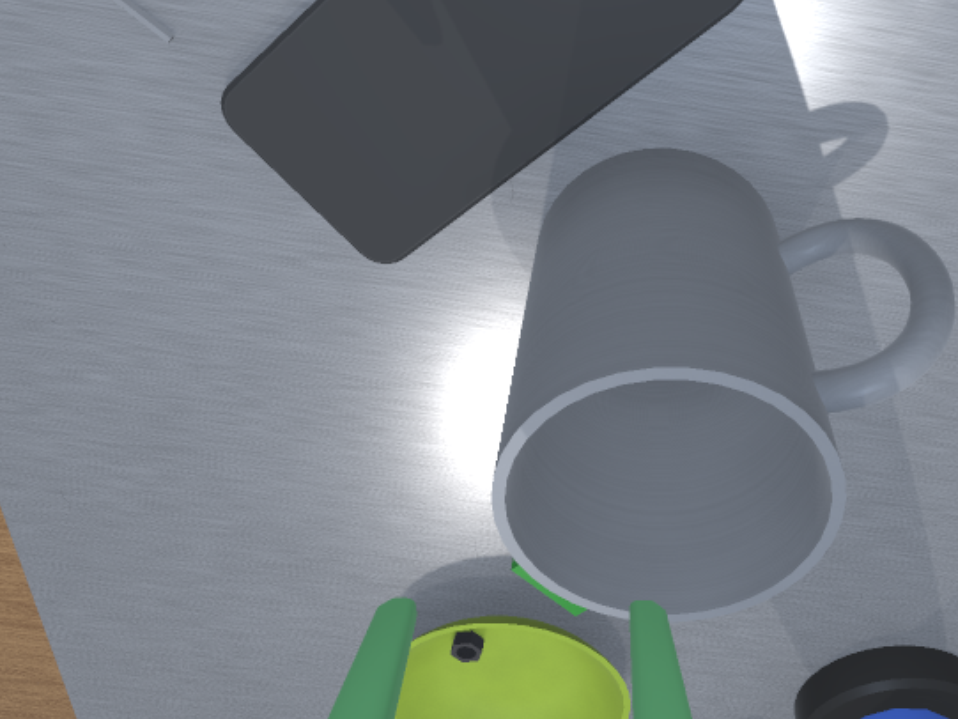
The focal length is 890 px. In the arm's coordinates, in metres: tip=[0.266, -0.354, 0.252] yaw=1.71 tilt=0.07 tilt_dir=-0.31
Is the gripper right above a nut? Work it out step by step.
Nut: pixel (466, 647)
Spot straight below the gripper: (579, 165)
Gap right in the image: about -0.051 m
Gap up in the image: about -0.227 m
Image right, in the arm's axes = (cos(yaw), sin(yaw)) = (cos(1.71), sin(1.71)) = (-0.139, 0.990)
Image up, in the arm's axes = (-sin(yaw), cos(yaw)) = (-0.990, -0.139)
Move = gap right * image right + gap up * image up = -0.051 * (-0.139, 0.990) + (-0.227) * (-0.990, -0.139) = (0.232, -0.019) m
New position = tip + move = (0.266, -0.354) + (0.232, -0.019) = (0.498, -0.373) m
Length of the move = sqrt(0.232^2 + (-0.019)^2) = 0.233 m
Lined up (within 0.02 m)? 0.233 >= 0.02, so no
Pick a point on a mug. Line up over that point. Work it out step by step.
Mug: pixel (686, 452)
Spot straight below the gripper: (579, 165)
Gap right in the image: about 0.034 m
Gap up in the image: about -0.067 m
Image right, in the arm's axes = (cos(yaw), sin(yaw)) = (cos(1.71), sin(1.71)) = (-0.139, 0.990)
Image up, in the arm's axes = (-sin(yaw), cos(yaw)) = (-0.990, -0.139)
Move = gap right * image right + gap up * image up = 0.034 * (-0.139, 0.990) + (-0.067) * (-0.990, -0.139) = (0.062, 0.043) m
New position = tip + move = (0.266, -0.354) + (0.062, 0.043) = (0.328, -0.311) m
Length of the move = sqrt(0.062^2 + 0.043^2) = 0.075 m
Already lined up (within 0.02 m)? 0.075 >= 0.02, so no
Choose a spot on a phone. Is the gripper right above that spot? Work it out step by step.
Phone: pixel (459, 77)
Spot straight below the gripper: (579, 165)
Gap right in the image: about -0.032 m
Gap up in the image: about 0.028 m
Image right, in the arm's axes = (cos(yaw), sin(yaw)) = (cos(1.71), sin(1.71)) = (-0.139, 0.990)
Image up, in the arm's axes = (-sin(yaw), cos(yaw)) = (-0.990, -0.139)
Move = gap right * image right + gap up * image up = -0.032 * (-0.139, 0.990) + 0.028 * (-0.990, -0.139) = (-0.023, -0.036) m
New position = tip + move = (0.266, -0.354) + (-0.023, -0.036) = (0.243, -0.390) m
Length of the move = sqrt((-0.023)^2 + (-0.036)^2) = 0.043 m
Lined up (within 0.02 m)? 0.043 >= 0.02, so no
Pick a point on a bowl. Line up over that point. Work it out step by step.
Bowl: pixel (510, 696)
Spot straight below the gripper: (579, 165)
Gap right in the image: about -0.033 m
Gap up in the image: about -0.267 m
Image right, in the arm's axes = (cos(yaw), sin(yaw)) = (cos(1.71), sin(1.71)) = (-0.139, 0.990)
Image up, in the arm's axes = (-sin(yaw), cos(yaw)) = (-0.990, -0.139)
Move = gap right * image right + gap up * image up = -0.033 * (-0.139, 0.990) + (-0.267) * (-0.990, -0.139) = (0.269, 0.004) m
New position = tip + move = (0.266, -0.354) + (0.269, 0.004) = (0.535, -0.350) m
Length of the move = sqrt(0.269^2 + 0.004^2) = 0.269 m
Already lined up (within 0.02 m)? 0.269 >= 0.02, so no
